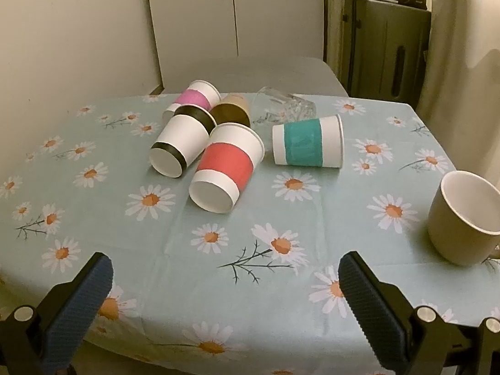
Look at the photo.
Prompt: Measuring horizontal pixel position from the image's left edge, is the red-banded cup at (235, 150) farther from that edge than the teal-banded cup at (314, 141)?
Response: No.

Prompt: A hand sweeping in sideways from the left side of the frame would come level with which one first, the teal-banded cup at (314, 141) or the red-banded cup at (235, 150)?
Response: The red-banded cup.

